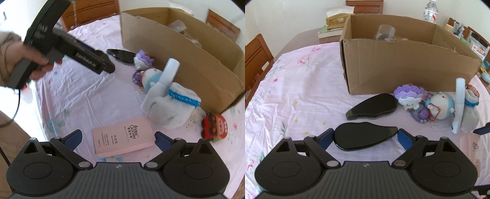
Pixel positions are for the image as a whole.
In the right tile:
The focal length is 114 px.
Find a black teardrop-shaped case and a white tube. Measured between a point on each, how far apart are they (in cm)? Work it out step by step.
Black teardrop-shaped case: at (366, 137), depth ≈ 14.0 cm
White tube: at (459, 105), depth ≈ 13.5 cm
Difference in the image plane ≈ 15.3 cm
Depth difference = 14.0 - 13.5 = 0.5 cm
Distance = sqrt(difference in the image plane^2 + depth difference^2) = sqrt(15.3^2 + 0.5^2) = 15.3 cm
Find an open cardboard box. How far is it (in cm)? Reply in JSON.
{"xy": [398, 69], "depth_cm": 15.9}
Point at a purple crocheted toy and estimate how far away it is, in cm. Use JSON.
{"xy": [409, 95], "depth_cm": 16.4}
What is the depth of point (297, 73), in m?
0.25
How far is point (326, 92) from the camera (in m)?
0.21
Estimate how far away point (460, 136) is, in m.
0.15
